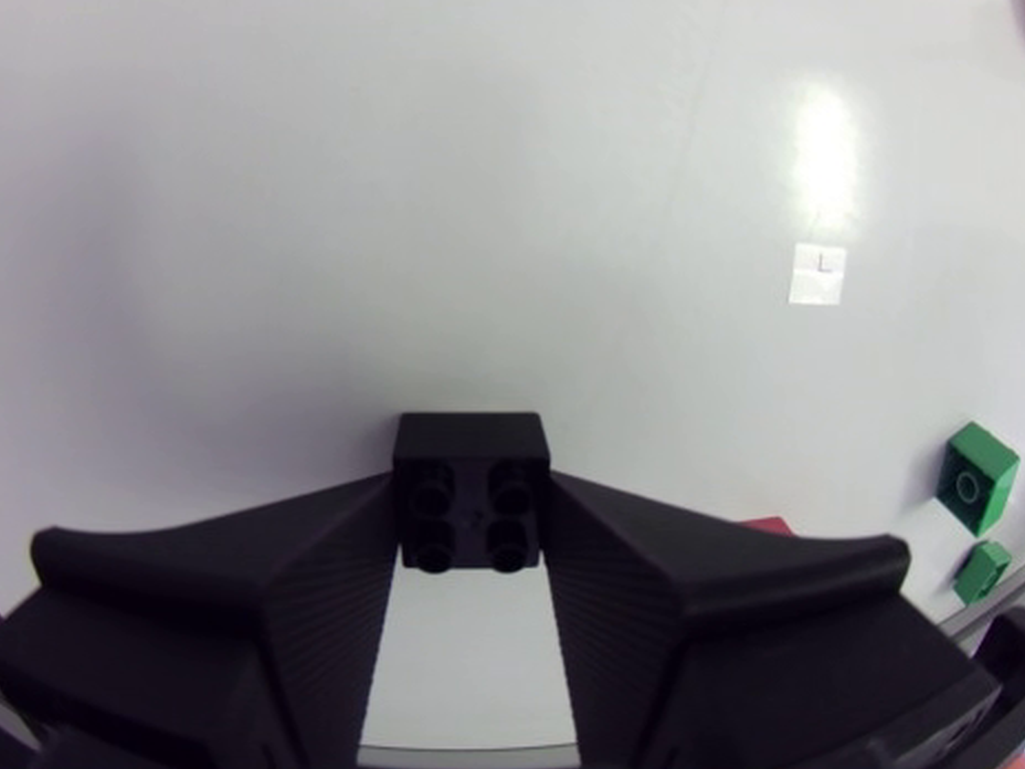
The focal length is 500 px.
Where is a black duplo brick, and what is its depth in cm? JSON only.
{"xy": [473, 458], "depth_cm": 9.7}
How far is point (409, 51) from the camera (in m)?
0.086
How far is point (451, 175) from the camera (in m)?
0.095
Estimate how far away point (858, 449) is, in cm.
12.2
